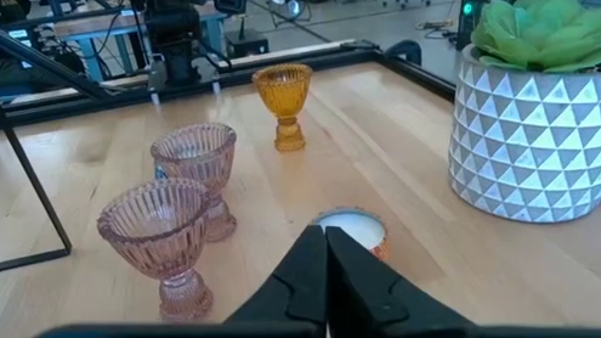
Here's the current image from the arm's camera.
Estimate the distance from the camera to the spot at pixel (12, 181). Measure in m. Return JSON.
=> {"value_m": 0.479}
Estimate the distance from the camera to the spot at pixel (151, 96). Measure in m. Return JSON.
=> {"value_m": 0.683}
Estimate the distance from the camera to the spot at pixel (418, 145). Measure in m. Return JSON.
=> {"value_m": 0.469}
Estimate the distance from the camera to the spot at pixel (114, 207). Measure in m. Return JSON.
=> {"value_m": 0.247}
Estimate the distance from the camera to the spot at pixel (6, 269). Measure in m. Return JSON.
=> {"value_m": 0.337}
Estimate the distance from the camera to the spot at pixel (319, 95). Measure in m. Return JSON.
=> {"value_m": 0.638}
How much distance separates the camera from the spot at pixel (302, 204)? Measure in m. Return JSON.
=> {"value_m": 0.384}
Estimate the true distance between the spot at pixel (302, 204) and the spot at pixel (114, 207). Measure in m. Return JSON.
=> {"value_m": 0.183}
